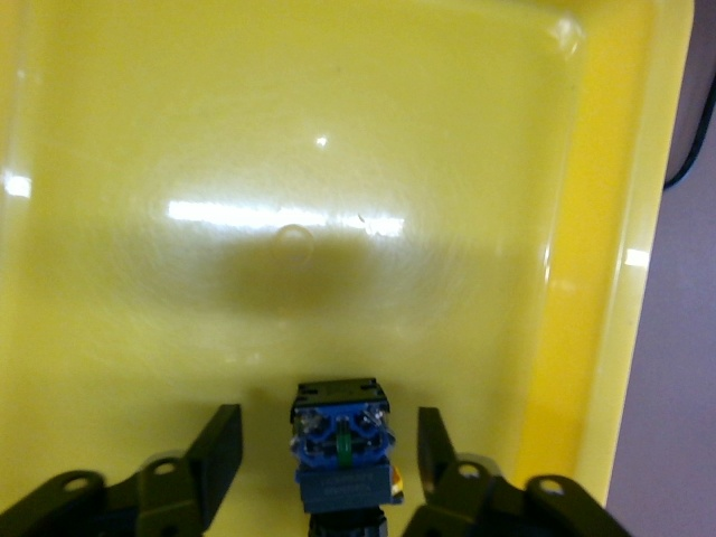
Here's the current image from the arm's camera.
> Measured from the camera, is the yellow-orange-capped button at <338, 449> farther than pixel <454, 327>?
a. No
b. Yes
a
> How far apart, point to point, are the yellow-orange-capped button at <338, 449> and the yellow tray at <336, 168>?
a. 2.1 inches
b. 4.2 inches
b
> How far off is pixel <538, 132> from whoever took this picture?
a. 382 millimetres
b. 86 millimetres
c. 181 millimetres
c
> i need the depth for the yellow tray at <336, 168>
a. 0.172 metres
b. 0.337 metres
a
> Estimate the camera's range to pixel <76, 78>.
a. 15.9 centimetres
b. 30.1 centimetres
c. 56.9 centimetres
a
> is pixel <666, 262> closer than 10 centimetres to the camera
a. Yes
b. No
b
